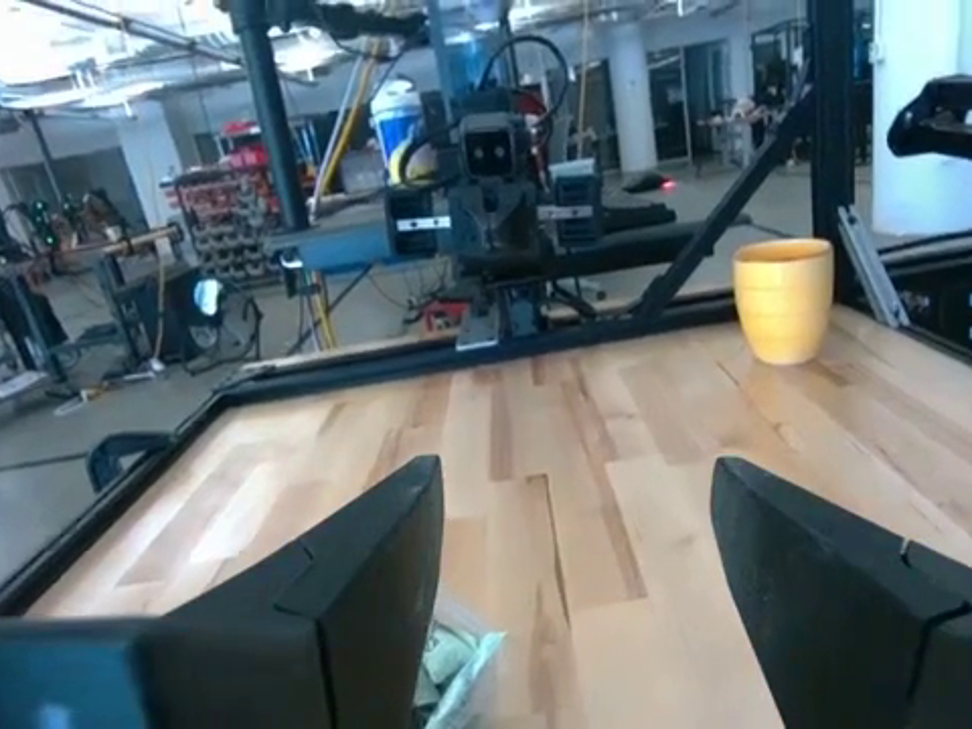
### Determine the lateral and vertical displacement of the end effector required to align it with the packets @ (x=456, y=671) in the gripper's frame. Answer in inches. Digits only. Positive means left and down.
[+1.6, +6.9]

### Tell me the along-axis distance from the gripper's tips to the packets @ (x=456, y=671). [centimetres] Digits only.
13.8

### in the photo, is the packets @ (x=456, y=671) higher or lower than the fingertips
lower

